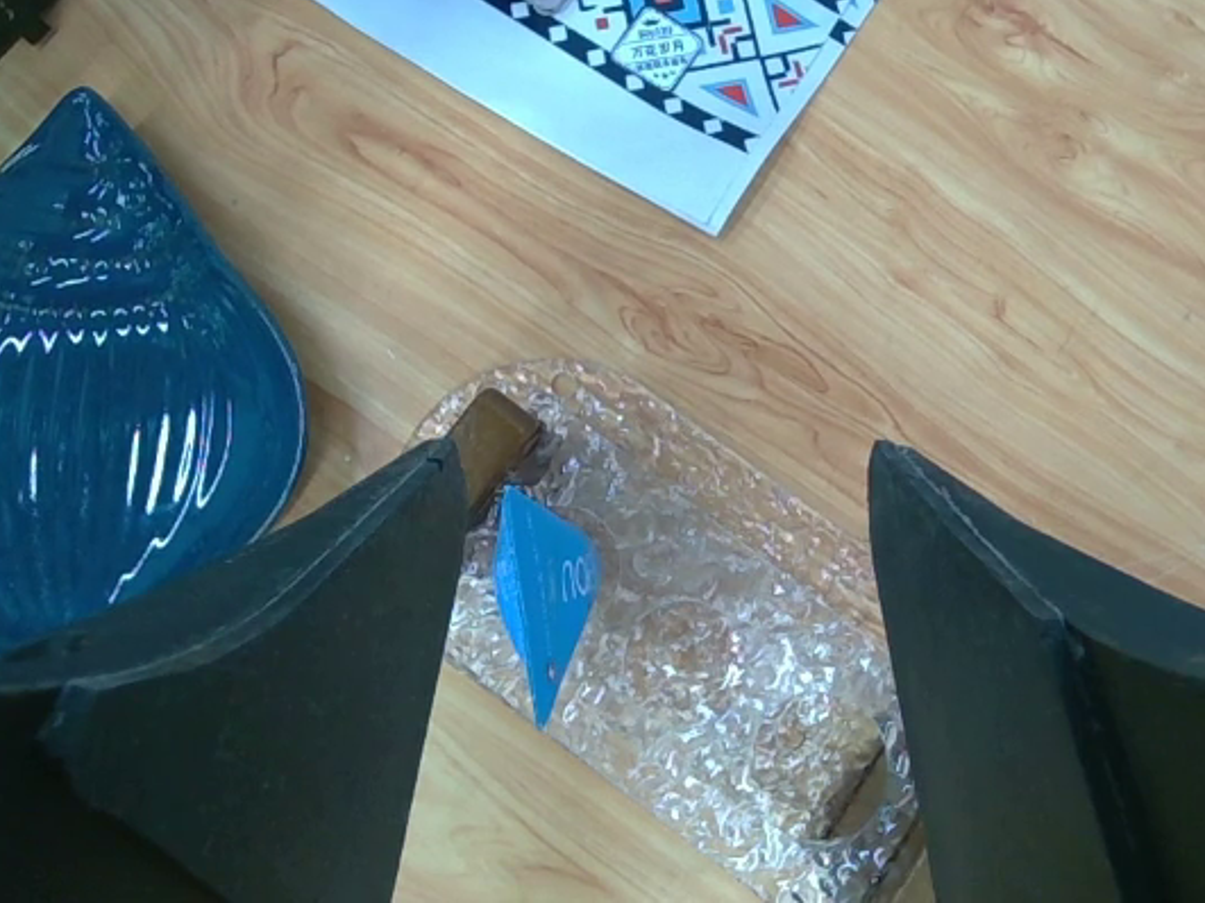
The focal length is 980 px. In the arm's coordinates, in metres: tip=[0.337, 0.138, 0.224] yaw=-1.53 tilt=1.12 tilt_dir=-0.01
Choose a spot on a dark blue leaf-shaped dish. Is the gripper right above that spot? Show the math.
Dark blue leaf-shaped dish: at (39, 454)
Going straight down, the gripper lands at: (599, 542)
Gap right in the image: about -0.186 m
Gap up in the image: about 0.028 m
Image right, in the arm's axes = (cos(yaw), sin(yaw)) = (cos(-1.53), sin(-1.53)) = (0.041, -0.999)
Image up, in the arm's axes = (-sin(yaw), cos(yaw)) = (0.999, 0.041)
Move = gap right * image right + gap up * image up = -0.186 * (0.041, -0.999) + 0.028 * (0.999, 0.041) = (0.020, 0.187) m
New position = tip + move = (0.337, 0.138) + (0.020, 0.187) = (0.357, 0.325) m
Length of the move = sqrt(0.020^2 + 0.187^2) = 0.188 m
Lined up (within 0.02 m)? 0.188 >= 0.02, so no
